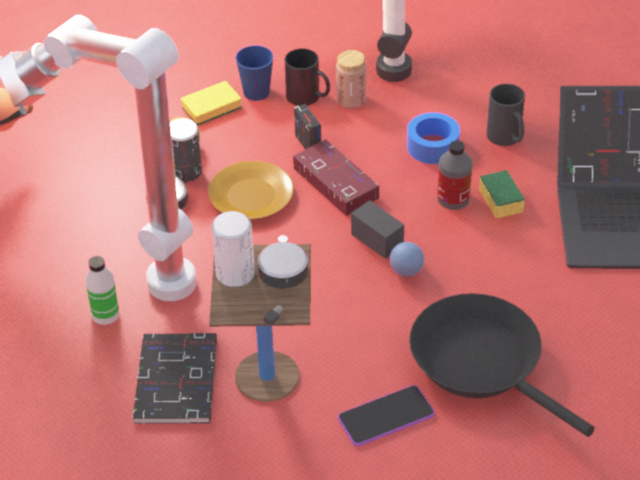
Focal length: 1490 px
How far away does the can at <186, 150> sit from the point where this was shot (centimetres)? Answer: 303
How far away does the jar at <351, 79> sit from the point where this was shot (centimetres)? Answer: 319
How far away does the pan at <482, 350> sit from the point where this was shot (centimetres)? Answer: 275
